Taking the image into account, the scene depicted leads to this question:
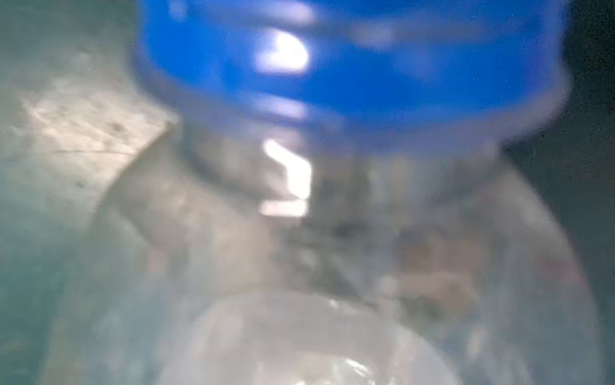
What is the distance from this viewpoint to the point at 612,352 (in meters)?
0.13

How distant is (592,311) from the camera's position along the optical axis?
12.6cm

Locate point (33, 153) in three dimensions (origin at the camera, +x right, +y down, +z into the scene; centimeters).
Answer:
(-7.5, -1.0, 12.7)

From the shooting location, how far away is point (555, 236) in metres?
0.12

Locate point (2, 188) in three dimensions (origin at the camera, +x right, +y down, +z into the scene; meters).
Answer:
(-0.087, -0.001, 0.132)

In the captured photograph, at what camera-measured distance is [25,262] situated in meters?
0.14

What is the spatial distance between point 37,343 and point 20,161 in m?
0.06

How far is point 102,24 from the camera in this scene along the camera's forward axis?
0.365ft

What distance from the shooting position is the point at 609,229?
11.8 cm

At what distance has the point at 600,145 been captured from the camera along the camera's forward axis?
110 millimetres

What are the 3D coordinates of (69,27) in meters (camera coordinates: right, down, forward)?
(-0.058, -0.038, 0.112)

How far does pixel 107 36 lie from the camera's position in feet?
0.37

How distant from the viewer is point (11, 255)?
14.1 centimetres
